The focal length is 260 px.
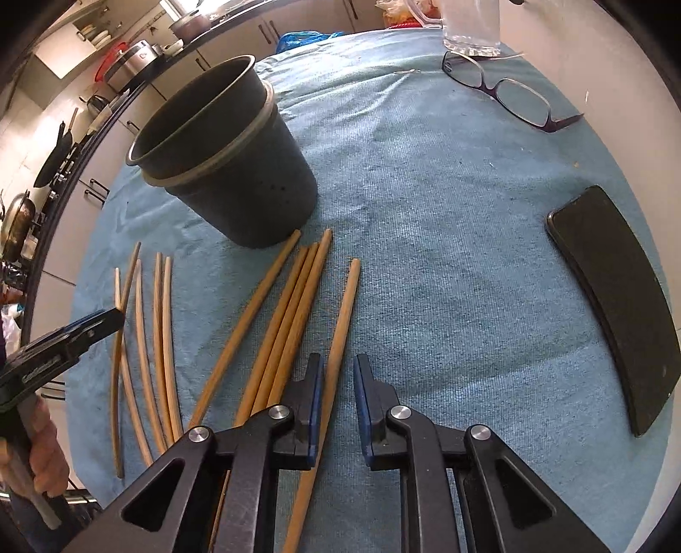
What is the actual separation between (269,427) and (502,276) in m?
0.130

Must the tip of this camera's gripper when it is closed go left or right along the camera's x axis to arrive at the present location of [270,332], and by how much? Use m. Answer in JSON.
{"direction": "left", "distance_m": 0.038}

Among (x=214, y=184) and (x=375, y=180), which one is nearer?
(x=214, y=184)

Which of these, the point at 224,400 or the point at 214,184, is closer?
the point at 214,184

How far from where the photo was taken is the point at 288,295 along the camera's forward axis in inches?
5.77

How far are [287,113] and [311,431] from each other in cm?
26.5

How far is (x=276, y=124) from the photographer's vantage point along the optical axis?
106mm

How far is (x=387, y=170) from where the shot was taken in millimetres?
158

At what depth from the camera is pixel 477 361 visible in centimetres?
11.2

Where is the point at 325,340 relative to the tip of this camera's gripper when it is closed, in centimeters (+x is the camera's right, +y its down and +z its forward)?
(-0.7, -1.2, 0.8)

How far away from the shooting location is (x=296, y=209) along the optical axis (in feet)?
0.492

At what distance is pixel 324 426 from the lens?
11.9 cm

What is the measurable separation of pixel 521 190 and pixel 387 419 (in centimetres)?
15.8

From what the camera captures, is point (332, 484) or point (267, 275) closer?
point (332, 484)

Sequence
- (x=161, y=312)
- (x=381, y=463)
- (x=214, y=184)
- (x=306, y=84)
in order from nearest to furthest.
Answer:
(x=381, y=463), (x=214, y=184), (x=161, y=312), (x=306, y=84)

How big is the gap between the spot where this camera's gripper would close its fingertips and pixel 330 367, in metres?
0.004

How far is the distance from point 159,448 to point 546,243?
29.7cm

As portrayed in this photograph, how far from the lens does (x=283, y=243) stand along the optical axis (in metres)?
0.163

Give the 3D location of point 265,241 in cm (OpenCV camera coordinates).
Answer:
(-4.5, -3.3, 16.0)

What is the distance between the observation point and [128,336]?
18.6 centimetres

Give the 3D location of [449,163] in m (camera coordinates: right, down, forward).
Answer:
(0.076, -0.087, 0.148)

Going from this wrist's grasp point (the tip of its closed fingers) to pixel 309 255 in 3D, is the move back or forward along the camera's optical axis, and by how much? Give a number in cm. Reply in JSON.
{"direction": "forward", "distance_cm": 2.2}

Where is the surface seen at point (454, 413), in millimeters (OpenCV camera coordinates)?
(57, 57, 107)

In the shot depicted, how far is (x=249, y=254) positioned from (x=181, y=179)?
7.9cm

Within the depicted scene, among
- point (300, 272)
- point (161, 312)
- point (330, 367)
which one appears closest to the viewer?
point (330, 367)

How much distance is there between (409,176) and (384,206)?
2.9 centimetres

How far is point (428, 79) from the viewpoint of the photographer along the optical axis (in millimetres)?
181
